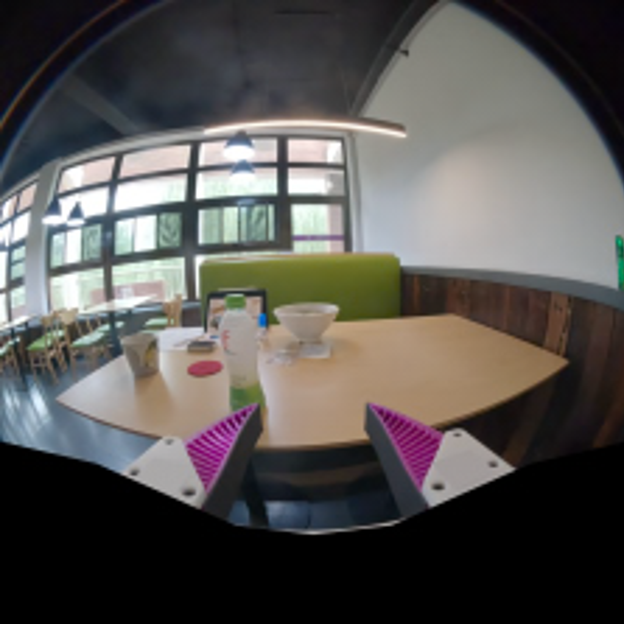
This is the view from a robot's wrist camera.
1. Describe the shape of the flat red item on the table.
It is a flat, round disc.
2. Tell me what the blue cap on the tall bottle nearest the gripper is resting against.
The tall bottle nearest the gripper has a green cap, not a blue one, and it isn't resting against anything obvious.
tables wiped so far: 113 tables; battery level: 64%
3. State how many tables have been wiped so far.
113 tables
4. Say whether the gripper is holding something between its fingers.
No, the gripper's fingers are open with nothing held between them.
5. Along the viewing direction, how far away is the spot @ [247, 395]?
36 centimeters
